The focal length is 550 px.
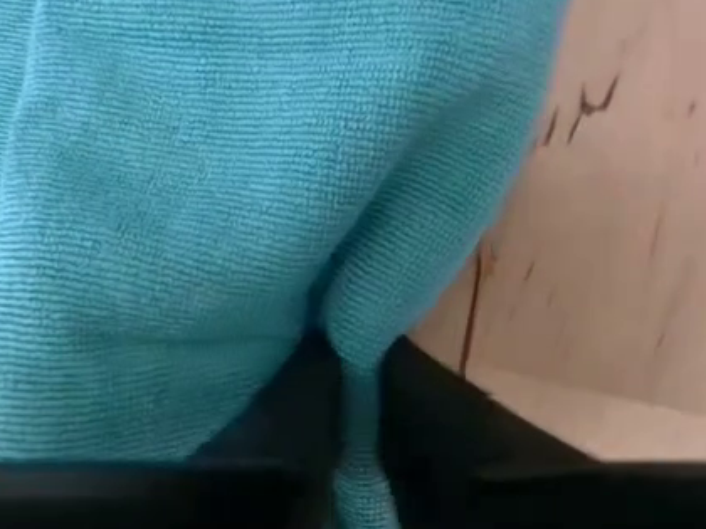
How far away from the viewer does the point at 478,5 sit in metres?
0.082

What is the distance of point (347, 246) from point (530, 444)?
0.044 m

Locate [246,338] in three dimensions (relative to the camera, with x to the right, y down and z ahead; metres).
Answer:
(-0.019, 0.013, 0.096)

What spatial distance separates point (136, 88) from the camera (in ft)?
0.294

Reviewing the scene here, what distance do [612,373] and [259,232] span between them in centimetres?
6.7

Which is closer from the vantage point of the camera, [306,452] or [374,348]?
[306,452]

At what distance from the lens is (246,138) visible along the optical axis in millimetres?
88

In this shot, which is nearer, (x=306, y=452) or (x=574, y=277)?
(x=306, y=452)

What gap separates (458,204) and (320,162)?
0.080ft

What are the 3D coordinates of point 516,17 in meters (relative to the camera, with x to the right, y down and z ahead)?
(0.025, -0.037, 0.084)

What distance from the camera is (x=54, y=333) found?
0.083 metres

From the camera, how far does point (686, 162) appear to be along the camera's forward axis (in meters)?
0.095

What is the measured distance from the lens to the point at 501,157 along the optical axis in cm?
9.1

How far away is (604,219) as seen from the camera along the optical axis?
0.322ft

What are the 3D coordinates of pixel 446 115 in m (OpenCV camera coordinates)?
(0.014, -0.024, 0.087)

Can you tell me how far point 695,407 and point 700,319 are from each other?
1.5 centimetres

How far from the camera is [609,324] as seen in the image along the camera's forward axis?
0.099 metres

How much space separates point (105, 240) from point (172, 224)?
0.036 ft

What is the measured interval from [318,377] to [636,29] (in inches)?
3.08

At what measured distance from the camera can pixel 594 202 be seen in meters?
0.098

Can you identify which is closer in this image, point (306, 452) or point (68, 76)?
point (306, 452)
